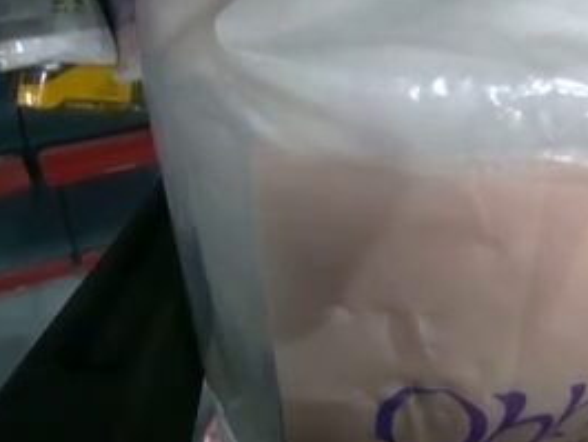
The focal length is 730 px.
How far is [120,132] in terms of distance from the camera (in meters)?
0.727

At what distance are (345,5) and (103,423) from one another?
48 millimetres

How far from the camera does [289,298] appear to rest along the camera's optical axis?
0.079m

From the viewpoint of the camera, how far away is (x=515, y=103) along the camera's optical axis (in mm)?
65

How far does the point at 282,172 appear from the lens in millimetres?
71

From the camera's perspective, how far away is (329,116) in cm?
6.8

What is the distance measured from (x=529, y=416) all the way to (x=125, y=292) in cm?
5.1

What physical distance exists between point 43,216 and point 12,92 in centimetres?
37.2

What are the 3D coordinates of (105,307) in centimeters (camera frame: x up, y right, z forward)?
(-1.0, -2.2, 9.0)

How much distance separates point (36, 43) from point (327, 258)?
684 millimetres

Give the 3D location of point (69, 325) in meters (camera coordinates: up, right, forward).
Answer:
(-0.012, -0.025, 0.087)

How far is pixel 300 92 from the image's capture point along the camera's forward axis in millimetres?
68

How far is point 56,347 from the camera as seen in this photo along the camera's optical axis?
0.084m

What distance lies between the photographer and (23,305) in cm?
111.1

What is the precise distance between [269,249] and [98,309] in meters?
0.026

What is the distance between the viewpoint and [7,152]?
698mm

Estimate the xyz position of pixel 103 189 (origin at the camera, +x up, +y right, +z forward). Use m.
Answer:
(0.045, -0.266, 1.065)

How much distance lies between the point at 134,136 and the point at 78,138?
51 millimetres
